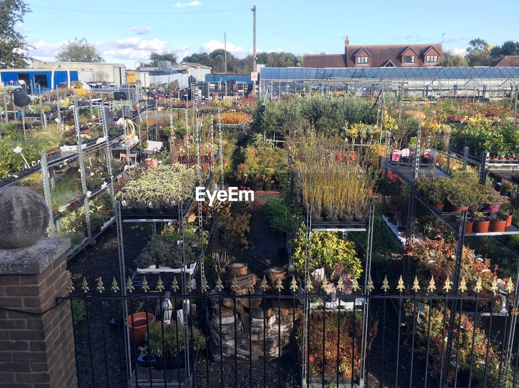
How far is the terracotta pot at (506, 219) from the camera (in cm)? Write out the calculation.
Edge pixels: (497, 215), (512, 215)
Real size: about 17.8 cm
Size in pixels = 512 - 497 = 15 px
Focal length: about 420 px
Distance from the camera = focal length * real size / size in pixels = 420 * 17.8 / 15 = 498.4 cm
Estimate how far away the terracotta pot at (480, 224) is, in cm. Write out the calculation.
Edge pixels: (473, 224), (489, 224)
Real size: about 18.3 cm
Size in pixels = 489 - 473 = 16 px
Distance from the camera = focal length * real size / size in pixels = 420 * 18.3 / 16 = 480.4 cm
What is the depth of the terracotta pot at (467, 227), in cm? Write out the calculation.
Edge pixels: (456, 225), (473, 225)
Real size: about 19.2 cm
Size in pixels = 473 - 456 = 17 px
Distance from the camera = focal length * real size / size in pixels = 420 * 19.2 / 17 = 474.4 cm
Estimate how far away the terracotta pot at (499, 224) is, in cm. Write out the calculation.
Edge pixels: (489, 224), (506, 224)
Real size: about 18.8 cm
Size in pixels = 506 - 489 = 17 px
Distance from the camera = focal length * real size / size in pixels = 420 * 18.8 / 17 = 464.5 cm
